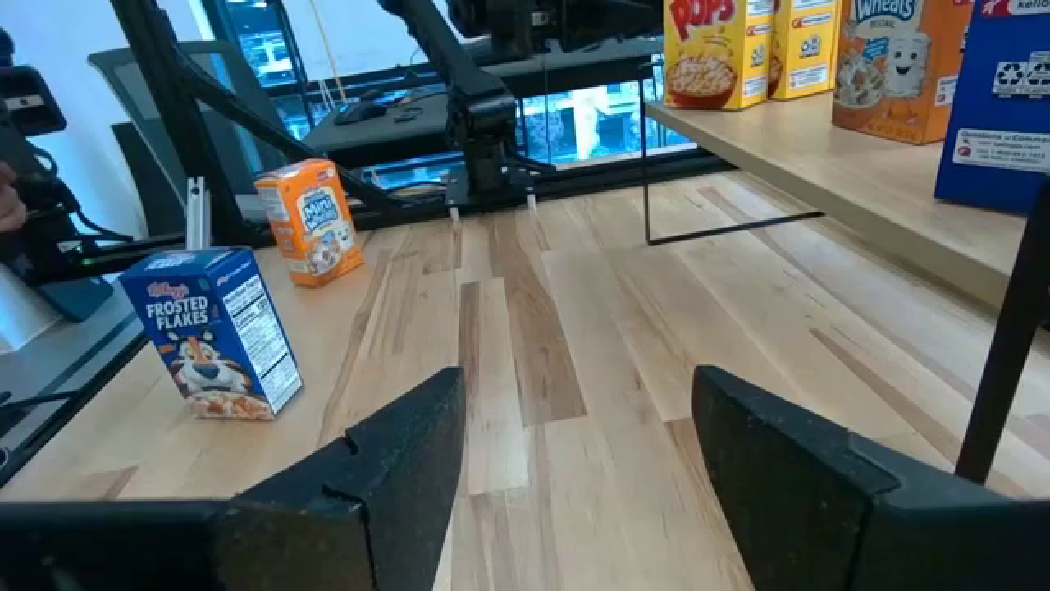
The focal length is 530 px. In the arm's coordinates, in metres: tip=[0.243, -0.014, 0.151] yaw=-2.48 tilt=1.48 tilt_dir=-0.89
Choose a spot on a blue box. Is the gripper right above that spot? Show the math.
Blue box: at (199, 294)
Spot straight below the gripper: below the picture
Error right in the picture ≈ -0.239 m
Error up in the picture ≈ 0.217 m
Picture right, in the arm's axes = (cos(yaw), sin(yaw)) = (cos(-2.48), sin(-2.48)) = (-0.789, -0.614)
Picture up, in the arm's axes = (-sin(yaw), cos(yaw)) = (0.614, -0.789)
Move = error right · picture right + error up · picture up = -0.239 · (-0.789, -0.614) + 0.217 · (0.614, -0.789) = (0.322, -0.024) m
New position = tip + move = (0.243, -0.014) + (0.322, -0.024) = (0.565, -0.038) m
Distance to move = √(0.322² + (-0.024)²) = 0.323 m
Lined up (within 0.02 m)? 0.323 ≥ 0.02, so no
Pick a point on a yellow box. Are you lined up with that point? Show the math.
Yellow box: at (808, 35)
Spot straight below the gripper: below the picture
Error right in the picture ≈ 0.203 m
Error up in the picture ≈ 0.363 m
Picture right, in the arm's axes = (cos(yaw), sin(yaw)) = (cos(-2.48), sin(-2.48)) = (-0.789, -0.614)
Picture up, in the arm's axes = (-sin(yaw), cos(yaw)) = (0.614, -0.789)
Move = error right · picture right + error up · picture up = 0.203 · (-0.789, -0.614) + 0.363 · (0.614, -0.789) = (0.063, -0.411) m
New position = tip + move = (0.243, -0.014) + (0.063, -0.411) = (0.306, -0.425) m
Distance to move = √(0.063² + (-0.411)²) = 0.416 m
Lined up (within 0.02 m)? 0.416 ≥ 0.02, so no
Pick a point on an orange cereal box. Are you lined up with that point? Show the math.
Orange cereal box: at (716, 30)
Spot straight below the gripper: below the picture
Error right in the picture ≈ 0.134 m
Error up in the picture ≈ 0.368 m
Picture right, in the arm's axes = (cos(yaw), sin(yaw)) = (cos(-2.48), sin(-2.48)) = (-0.789, -0.614)
Picture up, in the arm's axes = (-sin(yaw), cos(yaw)) = (0.614, -0.789)
Move = error right · picture right + error up · picture up = 0.134 · (-0.789, -0.614) + 0.368 · (0.614, -0.789) = (0.120, -0.373) m
New position = tip + move = (0.243, -0.014) + (0.120, -0.373) = (0.363, -0.387) m
Distance to move = √(0.120² + (-0.373)²) = 0.392 m
Lined up (within 0.02 m)? 0.392 ≥ 0.02, so no
